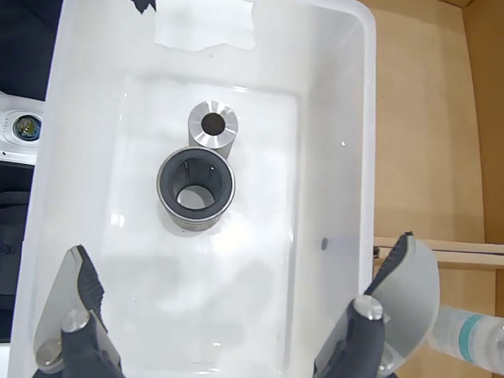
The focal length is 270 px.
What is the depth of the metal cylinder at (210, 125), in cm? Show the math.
Physical size ~ 3.8 cm
Edge pixels: (188, 117), (236, 135)
Size in pixels = sqrt((236 - 188)**2 + (135 - 117)**2) = 51 px
Depth = focal length * physical size / size in pixels = 270 * 3.8 / 51 = 20.1 cm
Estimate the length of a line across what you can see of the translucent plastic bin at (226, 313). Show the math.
Physical size ~ 19.2 cm
Edge pixels: (34, 181), (372, 222)
Size in pixels = sqrt((372 - 34)**2 + (222 - 181)**2) = 340 px
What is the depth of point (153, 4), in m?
0.17
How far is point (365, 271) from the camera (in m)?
0.16
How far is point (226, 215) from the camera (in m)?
0.24
